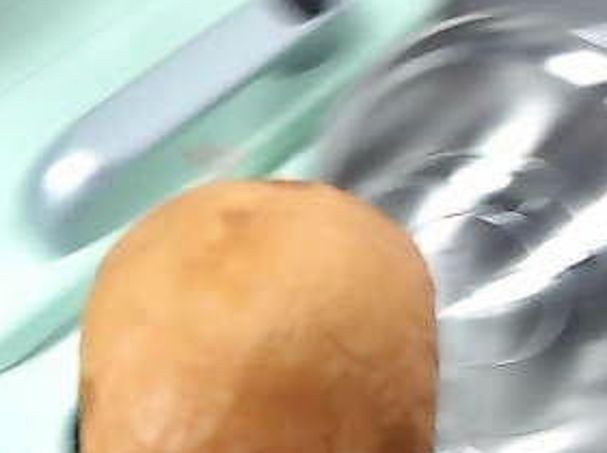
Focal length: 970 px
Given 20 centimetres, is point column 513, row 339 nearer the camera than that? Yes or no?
no
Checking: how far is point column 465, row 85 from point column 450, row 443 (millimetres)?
121
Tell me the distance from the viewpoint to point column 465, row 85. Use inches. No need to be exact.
13
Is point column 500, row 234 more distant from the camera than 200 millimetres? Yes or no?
yes
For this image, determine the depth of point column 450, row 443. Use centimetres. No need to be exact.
29
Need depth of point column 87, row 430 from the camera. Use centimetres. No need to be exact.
12
